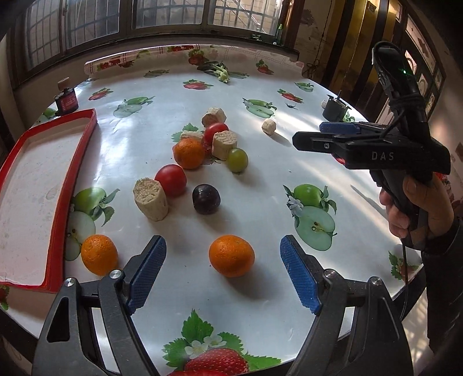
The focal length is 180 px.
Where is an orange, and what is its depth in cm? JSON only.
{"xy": [231, 255], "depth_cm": 12.3}
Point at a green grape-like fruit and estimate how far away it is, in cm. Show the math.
Position in the image: (237, 160)
Endpoints: (233, 172), (241, 149)
Span in the image = √((241 − 233)² + (172 − 149)²) = 24 px
Real span ≈ 2.9 cm
Distance from the camera = focal length × real span / span in the image = 180 × 2.9 / 24 = 21.8 cm
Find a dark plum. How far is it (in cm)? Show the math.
Position in the image: (206, 199)
Endpoints: (201, 184), (210, 214)
Span in the image = √((210 − 201)² + (214 − 184)²) = 31 px
Real span ≈ 3.0 cm
Distance from the camera = focal length × real span / span in the image = 180 × 3.0 / 31 = 17.4 cm
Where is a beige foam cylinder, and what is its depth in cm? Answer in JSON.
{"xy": [151, 199], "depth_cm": 13.8}
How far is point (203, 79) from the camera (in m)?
0.430
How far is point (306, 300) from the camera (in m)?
0.068
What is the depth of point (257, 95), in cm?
39.9
